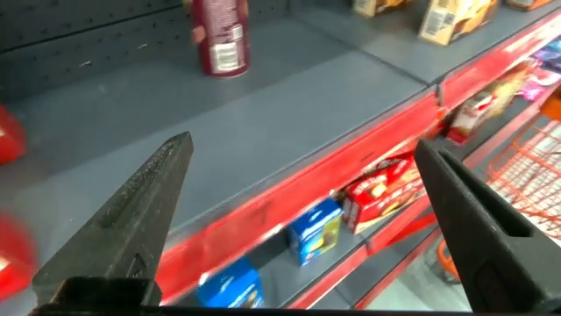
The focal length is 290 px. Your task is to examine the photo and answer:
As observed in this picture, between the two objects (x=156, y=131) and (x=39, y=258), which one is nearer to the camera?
(x=39, y=258)

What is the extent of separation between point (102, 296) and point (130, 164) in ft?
0.782

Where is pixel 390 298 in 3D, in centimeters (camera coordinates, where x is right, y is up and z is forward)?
(41.1, -48.9, 105.3)

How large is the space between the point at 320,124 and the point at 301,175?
7.1cm

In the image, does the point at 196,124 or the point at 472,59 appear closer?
the point at 196,124

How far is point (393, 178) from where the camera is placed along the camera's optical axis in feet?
2.154

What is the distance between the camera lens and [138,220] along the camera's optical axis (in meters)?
0.082

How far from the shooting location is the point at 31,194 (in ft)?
0.845

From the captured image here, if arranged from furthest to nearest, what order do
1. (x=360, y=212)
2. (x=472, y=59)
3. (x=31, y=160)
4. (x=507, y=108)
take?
(x=507, y=108), (x=360, y=212), (x=472, y=59), (x=31, y=160)

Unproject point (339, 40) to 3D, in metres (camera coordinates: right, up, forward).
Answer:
(0.097, 0.187, 0.449)

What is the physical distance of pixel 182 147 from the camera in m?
0.116

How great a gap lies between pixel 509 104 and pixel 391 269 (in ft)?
2.238

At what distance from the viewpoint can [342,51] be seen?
1.382ft

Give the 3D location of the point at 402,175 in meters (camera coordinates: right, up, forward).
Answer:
(0.286, -0.028, 0.662)

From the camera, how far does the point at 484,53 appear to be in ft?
1.334

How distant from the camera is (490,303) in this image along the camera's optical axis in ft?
0.266

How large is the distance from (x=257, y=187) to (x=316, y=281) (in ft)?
1.429

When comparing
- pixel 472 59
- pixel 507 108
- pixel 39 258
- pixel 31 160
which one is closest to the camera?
pixel 39 258

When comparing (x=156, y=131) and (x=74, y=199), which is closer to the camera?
(x=74, y=199)

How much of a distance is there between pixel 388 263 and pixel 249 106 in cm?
93.0

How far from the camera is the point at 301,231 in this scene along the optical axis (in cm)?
55.1

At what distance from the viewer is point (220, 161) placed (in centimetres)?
27.9

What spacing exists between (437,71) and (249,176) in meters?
0.292
